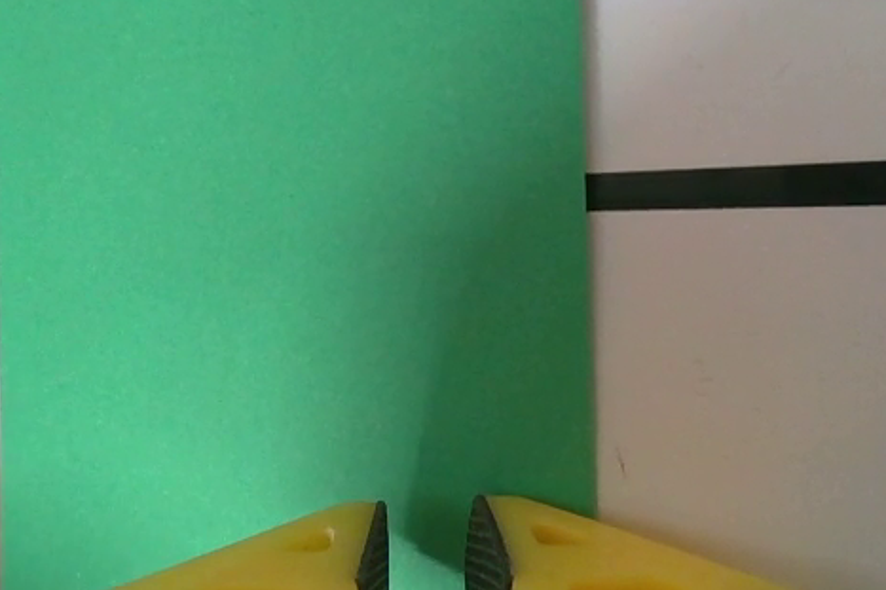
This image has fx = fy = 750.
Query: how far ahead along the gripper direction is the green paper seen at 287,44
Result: Approximately 2.8 centimeters.
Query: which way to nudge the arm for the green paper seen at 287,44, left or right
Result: left
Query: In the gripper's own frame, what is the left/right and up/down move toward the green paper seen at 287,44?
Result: Left 1.9 centimeters; up 5.5 centimeters.
